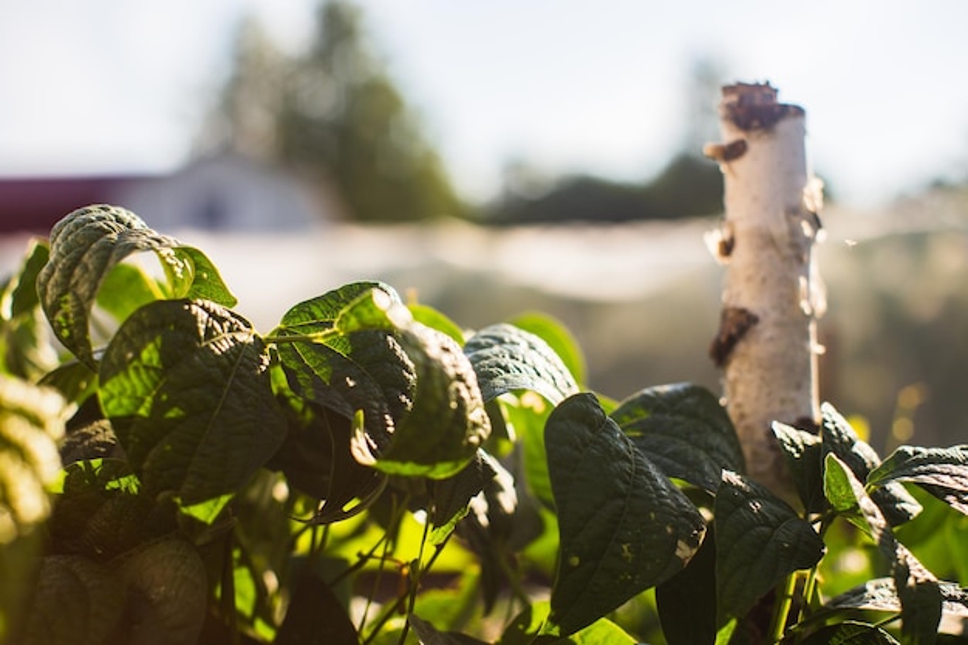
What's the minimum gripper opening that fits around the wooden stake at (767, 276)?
About 5 centimetres.
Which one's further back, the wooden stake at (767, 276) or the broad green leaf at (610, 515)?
That's the wooden stake.
